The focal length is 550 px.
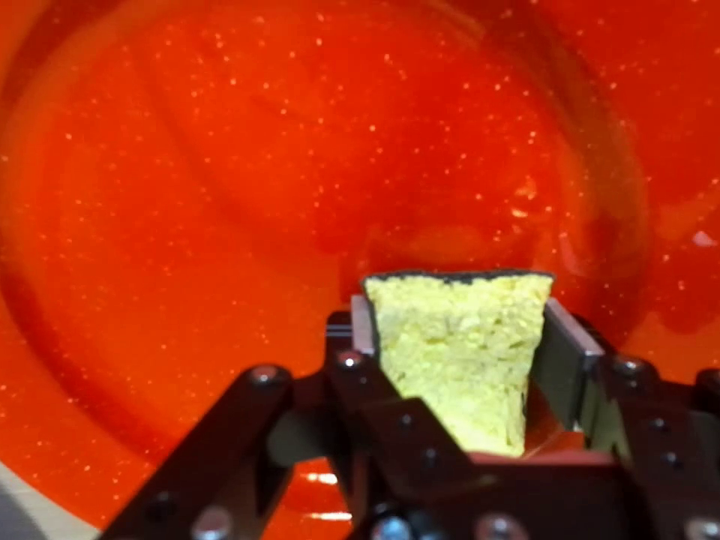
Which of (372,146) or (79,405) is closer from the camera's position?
(372,146)

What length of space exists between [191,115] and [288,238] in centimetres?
4.4

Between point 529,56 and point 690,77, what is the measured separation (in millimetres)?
37

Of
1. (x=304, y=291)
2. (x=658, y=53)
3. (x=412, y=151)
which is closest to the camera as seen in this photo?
(x=658, y=53)

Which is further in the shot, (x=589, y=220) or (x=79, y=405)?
(x=79, y=405)

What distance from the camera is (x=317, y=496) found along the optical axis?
19.8 centimetres

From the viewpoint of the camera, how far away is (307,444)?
11.7 cm

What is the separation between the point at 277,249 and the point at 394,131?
5.0 cm

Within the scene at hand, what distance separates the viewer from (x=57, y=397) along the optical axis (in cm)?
18.6

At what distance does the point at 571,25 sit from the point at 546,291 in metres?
0.067

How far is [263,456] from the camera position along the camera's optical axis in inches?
4.21

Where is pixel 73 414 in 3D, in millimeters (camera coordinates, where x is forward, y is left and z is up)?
(188, 99, -50)

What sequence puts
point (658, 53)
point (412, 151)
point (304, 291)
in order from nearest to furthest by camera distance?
point (658, 53)
point (412, 151)
point (304, 291)

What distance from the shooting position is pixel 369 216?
16.1cm

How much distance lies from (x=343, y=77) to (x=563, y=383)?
0.098m

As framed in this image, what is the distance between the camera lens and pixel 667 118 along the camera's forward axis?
13.6 centimetres

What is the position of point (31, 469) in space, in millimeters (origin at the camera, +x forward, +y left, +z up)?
(190, 115, -70)

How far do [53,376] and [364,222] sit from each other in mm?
119

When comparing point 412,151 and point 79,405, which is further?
point 79,405

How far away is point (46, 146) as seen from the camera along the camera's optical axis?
0.158 metres

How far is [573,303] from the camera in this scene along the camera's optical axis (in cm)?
16.8

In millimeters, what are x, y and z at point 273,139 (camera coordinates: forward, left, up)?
(153, 24, 36)

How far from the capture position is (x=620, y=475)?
9.5 cm
